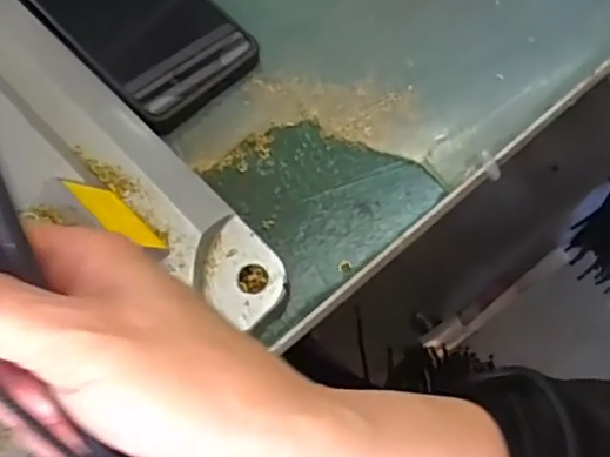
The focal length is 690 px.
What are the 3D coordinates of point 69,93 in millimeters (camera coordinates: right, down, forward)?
(-123, -71, 359)

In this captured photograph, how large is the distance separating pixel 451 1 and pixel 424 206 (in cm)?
13.9

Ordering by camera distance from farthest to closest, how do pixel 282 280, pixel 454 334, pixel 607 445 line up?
pixel 454 334, pixel 282 280, pixel 607 445

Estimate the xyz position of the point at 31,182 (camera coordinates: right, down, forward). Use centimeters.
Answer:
(-12.3, -2.1, 30.9)

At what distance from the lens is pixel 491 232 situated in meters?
1.196

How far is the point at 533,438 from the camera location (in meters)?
0.212

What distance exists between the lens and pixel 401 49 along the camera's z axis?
15.53 inches

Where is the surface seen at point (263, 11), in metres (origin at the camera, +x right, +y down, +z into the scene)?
(-0.024, -0.128, 0.405)

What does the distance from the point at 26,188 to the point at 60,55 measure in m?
0.101

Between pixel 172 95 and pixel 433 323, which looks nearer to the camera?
pixel 172 95

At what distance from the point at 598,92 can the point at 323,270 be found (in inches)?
43.55

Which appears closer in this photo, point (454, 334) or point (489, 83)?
point (489, 83)

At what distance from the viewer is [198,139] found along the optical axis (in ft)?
1.219

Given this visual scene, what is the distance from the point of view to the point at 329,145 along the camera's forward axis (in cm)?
37.2

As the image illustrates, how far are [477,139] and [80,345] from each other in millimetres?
261

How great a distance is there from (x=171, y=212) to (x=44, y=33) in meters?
0.139

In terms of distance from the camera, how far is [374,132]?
14.71 inches

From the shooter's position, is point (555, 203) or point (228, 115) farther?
point (555, 203)

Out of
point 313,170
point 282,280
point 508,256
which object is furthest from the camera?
point 508,256

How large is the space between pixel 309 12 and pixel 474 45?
98mm

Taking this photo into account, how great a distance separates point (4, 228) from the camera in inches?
7.37

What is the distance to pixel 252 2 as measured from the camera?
0.407m

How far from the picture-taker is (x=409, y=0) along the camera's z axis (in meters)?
0.410
